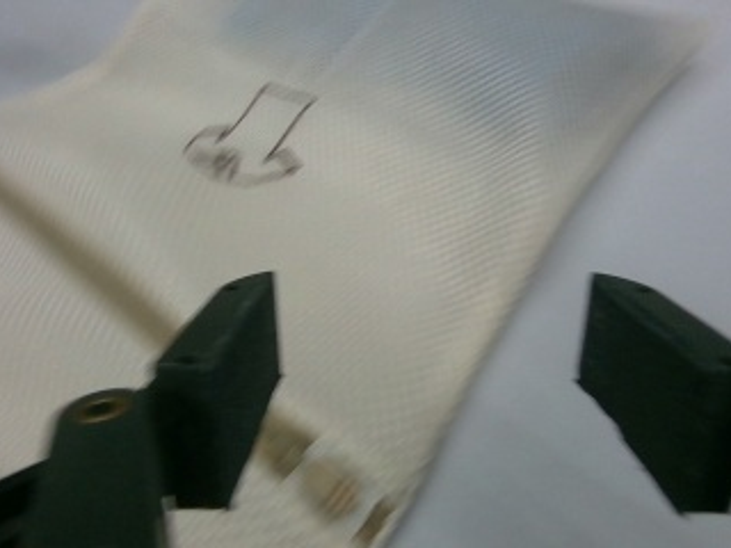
Looking through the camera, pixel (83, 135) is about 27.2 cm away.
When pixel (320, 352) and pixel (665, 83) are compared by camera distance, the farther is pixel (665, 83).
In the depth comparison of pixel (179, 462) and pixel (295, 279), the closer one is pixel (179, 462).
The depth of pixel (668, 163) is 22.5 cm.
From pixel (480, 81) to pixel (295, 279) it is 13.4 cm.
The vector from pixel (665, 83) to pixel (83, 135) has a length of 31.0 cm.
distance from pixel (668, 163) to pixel (320, 352) is roughly 18.2 cm
The range from the camera to pixel (480, 81) is 24.0 cm.
